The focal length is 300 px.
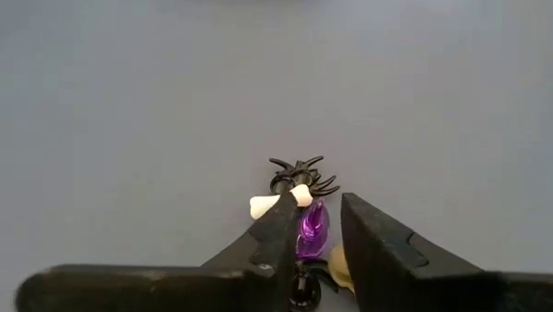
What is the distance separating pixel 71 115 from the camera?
5.90 inches

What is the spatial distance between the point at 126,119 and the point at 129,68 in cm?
4.1

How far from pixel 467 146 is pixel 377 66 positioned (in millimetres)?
72

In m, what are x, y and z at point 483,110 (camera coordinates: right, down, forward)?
(0.118, -0.026, 0.167)

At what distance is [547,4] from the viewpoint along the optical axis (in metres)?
0.254

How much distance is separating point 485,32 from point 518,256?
0.178 metres

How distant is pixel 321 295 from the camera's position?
4.06 inches

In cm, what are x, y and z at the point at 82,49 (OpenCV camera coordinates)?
(-11.7, -6.4, 18.2)

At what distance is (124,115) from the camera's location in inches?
5.97

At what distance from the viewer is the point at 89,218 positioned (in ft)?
0.387

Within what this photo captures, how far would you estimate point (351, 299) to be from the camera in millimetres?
105

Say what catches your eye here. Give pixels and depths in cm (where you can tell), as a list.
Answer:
- black spider (299, 176): 12.4 cm
- purple trinket (310, 237): 10.9 cm
- white bone (263, 206)

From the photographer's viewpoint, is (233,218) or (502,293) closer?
(502,293)

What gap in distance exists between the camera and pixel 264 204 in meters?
0.116

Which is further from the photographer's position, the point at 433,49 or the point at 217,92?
the point at 433,49

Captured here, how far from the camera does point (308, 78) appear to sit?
17.6 cm

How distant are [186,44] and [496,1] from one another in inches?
10.32

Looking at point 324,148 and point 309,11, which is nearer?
point 324,148
